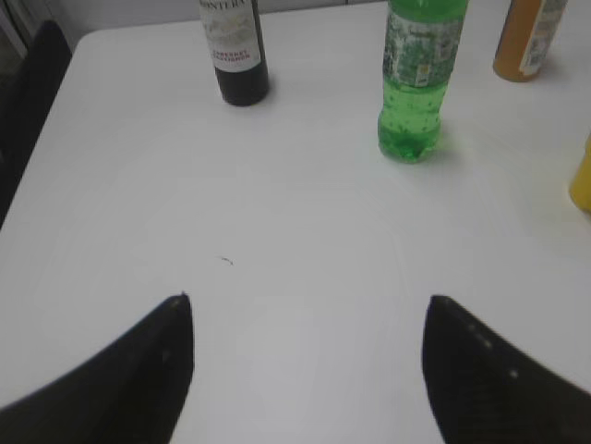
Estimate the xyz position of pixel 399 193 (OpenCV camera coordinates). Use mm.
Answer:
(100, -15, 447)

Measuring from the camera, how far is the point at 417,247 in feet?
1.337

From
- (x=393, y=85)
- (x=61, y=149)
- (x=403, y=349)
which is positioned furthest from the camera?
(x=61, y=149)

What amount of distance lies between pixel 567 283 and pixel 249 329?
0.264 m

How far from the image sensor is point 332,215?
436mm

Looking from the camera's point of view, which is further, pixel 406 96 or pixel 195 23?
pixel 195 23

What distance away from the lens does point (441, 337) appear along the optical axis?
0.105m

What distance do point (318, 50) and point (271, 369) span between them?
0.424m

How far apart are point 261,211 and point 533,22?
1.147 ft

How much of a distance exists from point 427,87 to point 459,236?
0.445 ft

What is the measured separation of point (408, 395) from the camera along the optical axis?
33.1 centimetres

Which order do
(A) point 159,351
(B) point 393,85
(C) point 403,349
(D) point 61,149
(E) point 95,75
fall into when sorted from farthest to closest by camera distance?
(E) point 95,75, (D) point 61,149, (B) point 393,85, (C) point 403,349, (A) point 159,351

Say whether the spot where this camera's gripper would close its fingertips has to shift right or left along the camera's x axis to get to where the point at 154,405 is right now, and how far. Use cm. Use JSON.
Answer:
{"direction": "left", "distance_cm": 3.2}

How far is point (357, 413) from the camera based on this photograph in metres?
0.326

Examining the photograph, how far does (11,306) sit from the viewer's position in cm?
39.4

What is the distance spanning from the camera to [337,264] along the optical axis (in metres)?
0.403

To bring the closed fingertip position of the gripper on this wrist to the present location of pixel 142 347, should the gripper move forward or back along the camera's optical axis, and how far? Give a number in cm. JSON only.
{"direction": "back", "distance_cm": 3.1}

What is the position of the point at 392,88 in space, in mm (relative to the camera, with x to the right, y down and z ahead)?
(85, -109, 411)

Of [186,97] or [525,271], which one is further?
[186,97]

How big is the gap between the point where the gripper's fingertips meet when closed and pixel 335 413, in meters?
0.237

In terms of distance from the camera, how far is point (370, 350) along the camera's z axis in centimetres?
35.3

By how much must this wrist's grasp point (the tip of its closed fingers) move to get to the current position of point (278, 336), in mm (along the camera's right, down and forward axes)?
(-18, 69, 244)

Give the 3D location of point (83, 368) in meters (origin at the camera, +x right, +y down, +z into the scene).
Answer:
(-0.038, 0.028, 0.082)

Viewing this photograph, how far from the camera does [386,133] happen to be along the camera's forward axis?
456 mm

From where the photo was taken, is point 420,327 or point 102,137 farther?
point 102,137

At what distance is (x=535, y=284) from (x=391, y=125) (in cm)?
19.0

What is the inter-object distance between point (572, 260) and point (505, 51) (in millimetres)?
266
